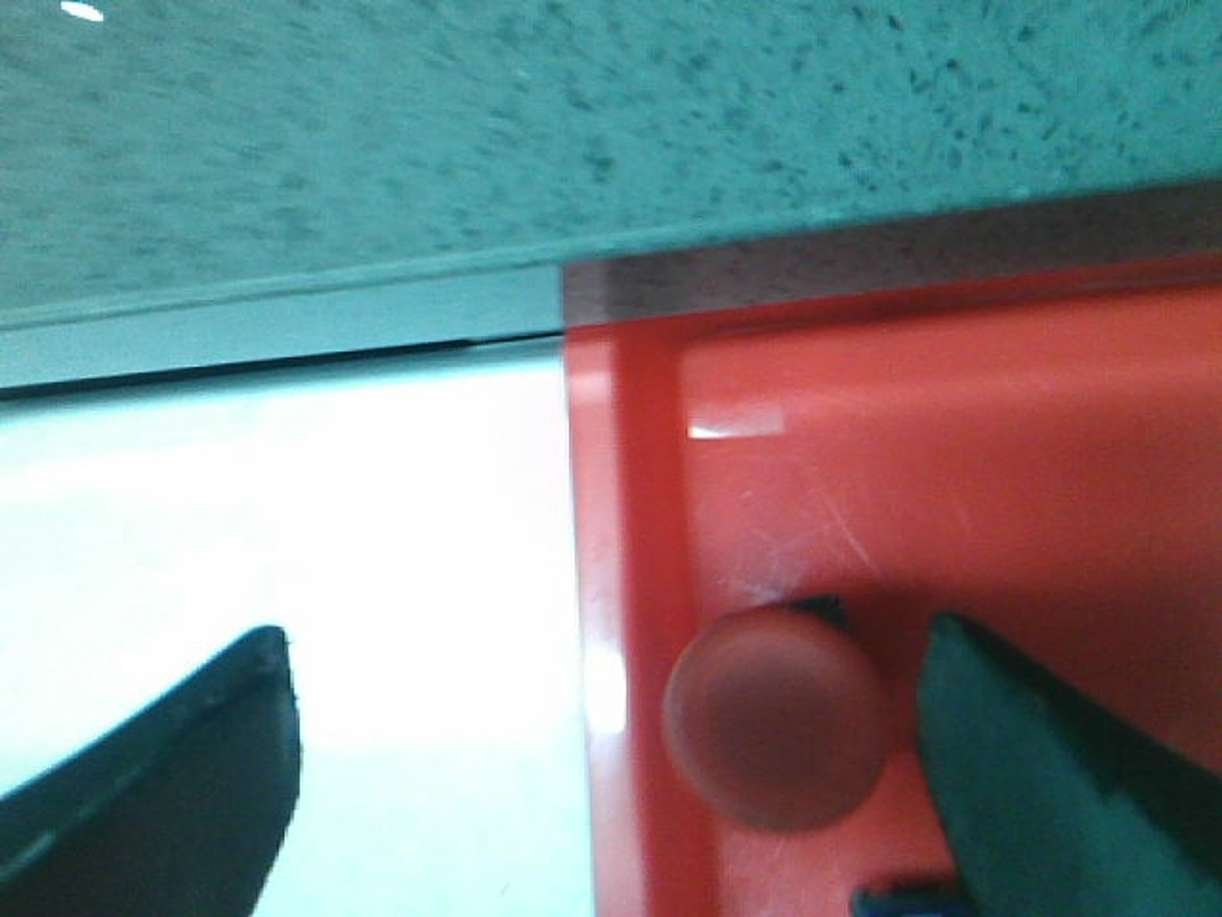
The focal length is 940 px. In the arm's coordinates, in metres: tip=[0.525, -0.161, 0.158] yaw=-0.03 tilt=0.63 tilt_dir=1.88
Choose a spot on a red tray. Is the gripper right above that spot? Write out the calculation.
Red tray: pixel (995, 449)
Spot straight below the gripper: (695, 682)
Gap right in the image ≈ 0.064 m
Gap up in the image ≈ 0.053 m
Image right, in the arm's axes = (cos(yaw), sin(yaw)) = (cos(-0.03), sin(-0.03)) = (1.000, -0.030)
Image up, in the arm's axes = (-sin(yaw), cos(yaw)) = (0.030, 1.000)
Move = gap right · image right + gap up · image up = 0.064 · (1.000, -0.030) + 0.053 · (0.030, 1.000) = (0.066, 0.051) m
New position = tip + move = (0.525, -0.161) + (0.066, 0.051) = (0.591, -0.110) m
Distance to move = √(0.066² + 0.051²) = 0.083 m
Lined up (within 0.02 m)? 0.083 ≥ 0.02, so no
